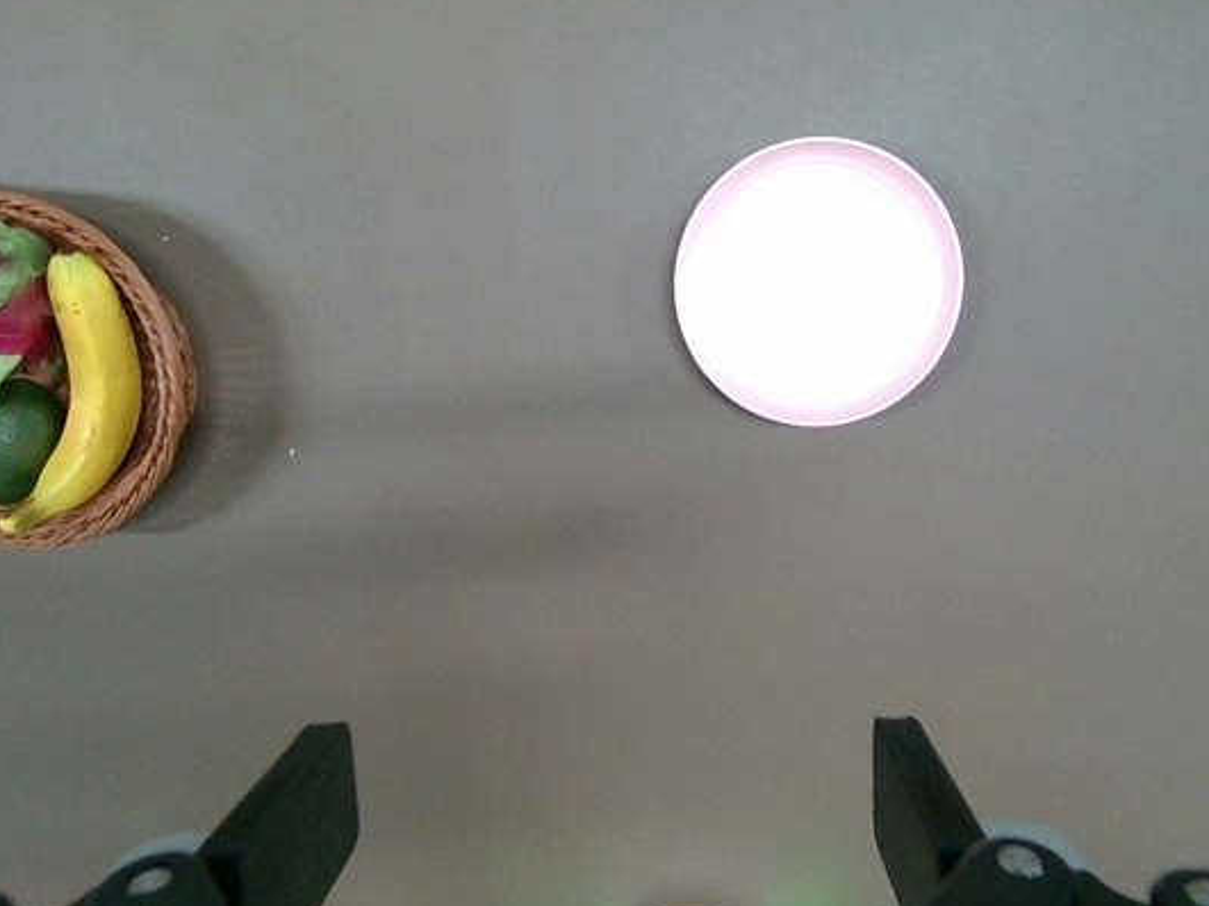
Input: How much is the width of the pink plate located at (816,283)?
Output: I'd put it at 19.9 cm.
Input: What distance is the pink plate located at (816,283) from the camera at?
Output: It's 61.9 cm away.
